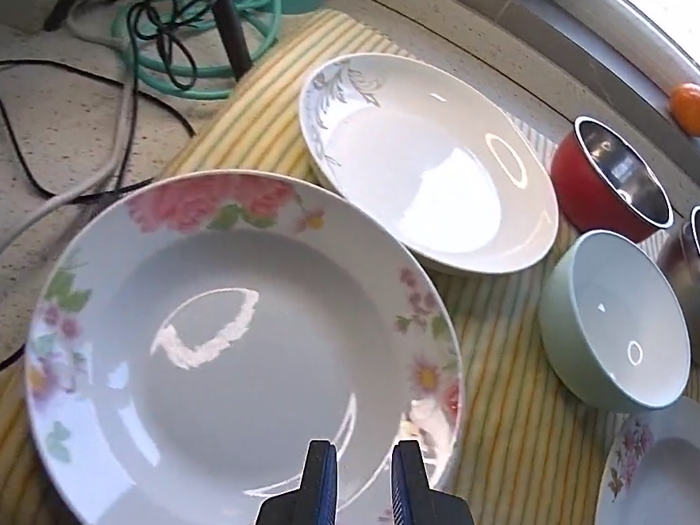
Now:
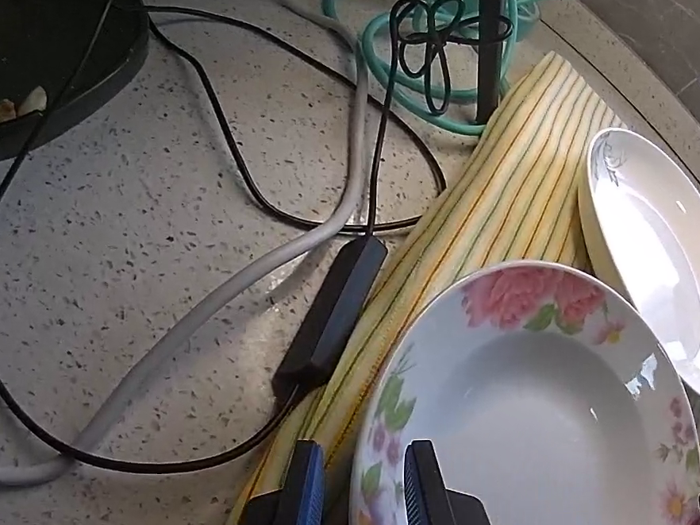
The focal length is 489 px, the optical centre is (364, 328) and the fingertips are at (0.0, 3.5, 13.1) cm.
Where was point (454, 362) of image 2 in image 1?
[134, 262]
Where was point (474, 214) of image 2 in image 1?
[192, 156]
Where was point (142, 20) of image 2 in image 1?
out of view
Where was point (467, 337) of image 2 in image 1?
[144, 242]
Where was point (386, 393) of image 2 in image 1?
[55, 283]
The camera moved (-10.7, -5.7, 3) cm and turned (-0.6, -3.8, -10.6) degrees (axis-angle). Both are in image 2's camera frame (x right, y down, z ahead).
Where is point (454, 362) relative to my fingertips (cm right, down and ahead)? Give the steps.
In image 1: (134, 262)
Lens distortion: too large to triangulate
Depth ≈ 16.3 cm
Right of the camera = (x − centre x) × depth ÷ focal length = (454 − 364) × 16.3 ÷ 489 = 3.0 cm
Down from the camera = (y − centre y) × depth ÷ focal length = (362 − 328) × 16.3 ÷ 489 = 1.1 cm
Offset = (right, down, depth) − fingertips = (3.0, 1.1, 16.3) − (0.0, 3.5, 13.1) = (3.0, -2.4, 3.2) cm
Would closing now pinch that exact spot? no
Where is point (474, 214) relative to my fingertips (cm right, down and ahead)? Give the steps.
In image 1: (192, 156)
Lens distortion: too large to triangulate
Depth ≈ 21.3 cm
Right of the camera ≈ 5.0 cm
Down from the camera ≈ -5.1 cm
Offset = (right, down, depth) − fingertips = (5.0, -5.1, 21.3) − (0.0, 3.5, 13.1) = (5.0, -8.6, 8.2) cm
Would closing now pinch that exact spot? no
